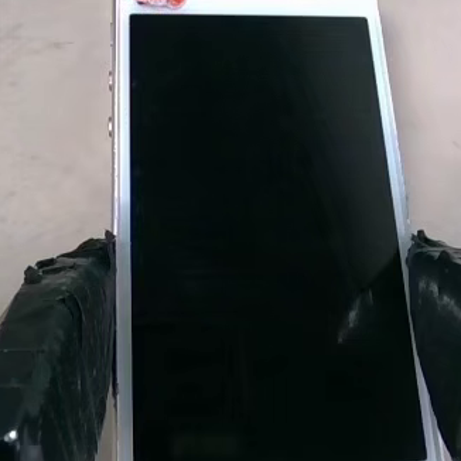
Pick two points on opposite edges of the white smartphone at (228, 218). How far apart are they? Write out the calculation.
True span ≈ 5.5 cm
Edge pixels: (113, 220), (406, 217)
Span in pixels = √((406 - 113)² + (220 - 217)²) = 293 px
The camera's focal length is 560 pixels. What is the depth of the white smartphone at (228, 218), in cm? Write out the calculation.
Distance = focal length × true span / span in pixels = 560 × 5.5 / 293 = 10.5 cm
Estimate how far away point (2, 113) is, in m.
0.118
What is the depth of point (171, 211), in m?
0.103
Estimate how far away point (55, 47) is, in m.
0.123
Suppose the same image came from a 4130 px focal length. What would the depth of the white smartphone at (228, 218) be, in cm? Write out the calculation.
Distance = focal length × true span / span in pixels = 4130 × 5.5 / 293 = 77.5 cm
